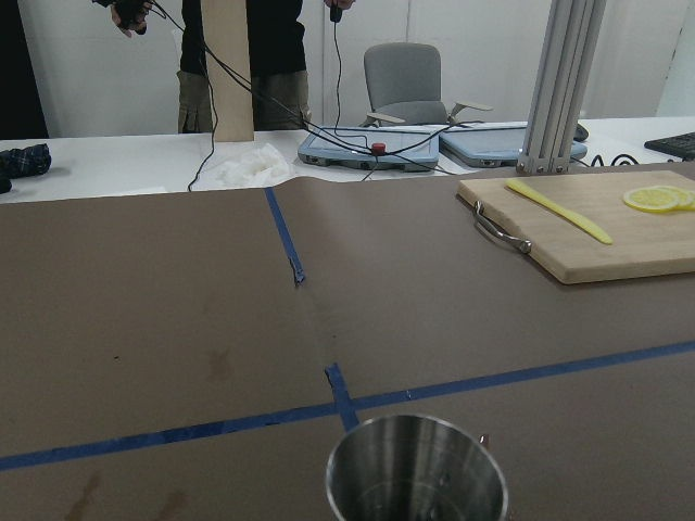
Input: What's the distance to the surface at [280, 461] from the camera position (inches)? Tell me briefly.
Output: The camera depth at the surface at [280, 461] is 11.1 in.
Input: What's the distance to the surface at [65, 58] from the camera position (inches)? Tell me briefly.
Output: The camera depth at the surface at [65, 58] is 82.5 in.
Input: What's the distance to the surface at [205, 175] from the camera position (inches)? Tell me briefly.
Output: The camera depth at the surface at [205, 175] is 39.0 in.
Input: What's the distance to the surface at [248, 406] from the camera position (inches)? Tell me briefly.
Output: The camera depth at the surface at [248, 406] is 12.5 in.
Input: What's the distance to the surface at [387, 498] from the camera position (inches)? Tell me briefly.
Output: The camera depth at the surface at [387, 498] is 6.4 in.
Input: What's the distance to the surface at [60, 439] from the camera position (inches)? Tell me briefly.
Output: The camera depth at the surface at [60, 439] is 11.4 in.
